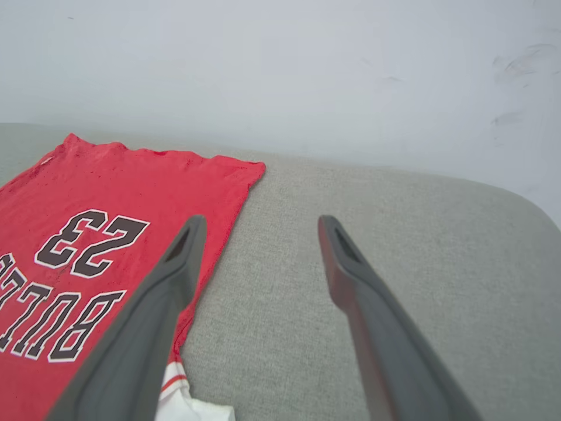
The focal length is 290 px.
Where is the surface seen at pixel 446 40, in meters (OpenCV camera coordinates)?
(0.266, -0.273, 0.463)

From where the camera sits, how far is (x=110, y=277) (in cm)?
26.6

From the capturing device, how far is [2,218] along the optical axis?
31.5 centimetres

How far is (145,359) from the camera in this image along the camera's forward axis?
5.9 cm

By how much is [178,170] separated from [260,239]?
18.0 centimetres

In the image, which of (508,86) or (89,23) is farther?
(89,23)

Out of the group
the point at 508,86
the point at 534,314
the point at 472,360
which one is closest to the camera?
the point at 472,360

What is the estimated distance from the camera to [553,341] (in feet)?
0.824

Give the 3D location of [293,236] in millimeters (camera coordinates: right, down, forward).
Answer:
(13, 28, 317)

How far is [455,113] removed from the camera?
0.534 metres

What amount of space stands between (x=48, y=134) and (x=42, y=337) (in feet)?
1.425

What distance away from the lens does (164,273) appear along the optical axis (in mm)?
76

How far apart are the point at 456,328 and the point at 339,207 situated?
0.168m

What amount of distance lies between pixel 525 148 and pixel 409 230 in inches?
15.86

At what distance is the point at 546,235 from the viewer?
1.151ft

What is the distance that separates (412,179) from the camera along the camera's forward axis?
0.424 meters

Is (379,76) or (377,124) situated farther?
(377,124)
